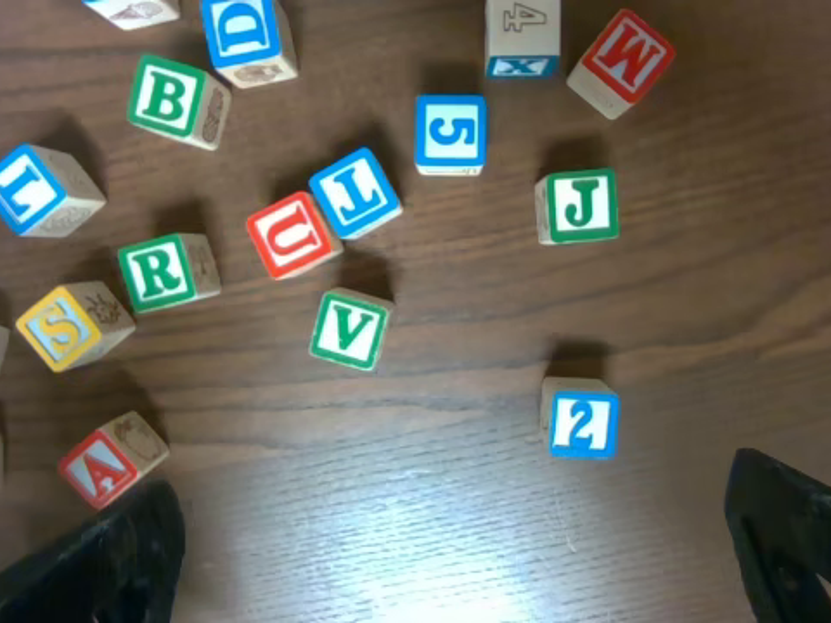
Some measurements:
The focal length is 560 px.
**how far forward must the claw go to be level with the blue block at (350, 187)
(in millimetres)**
171

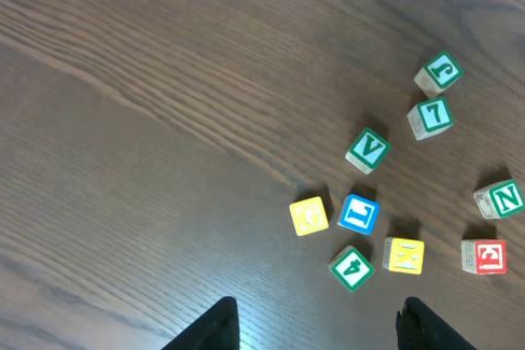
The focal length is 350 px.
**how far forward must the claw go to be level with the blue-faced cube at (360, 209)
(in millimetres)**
214

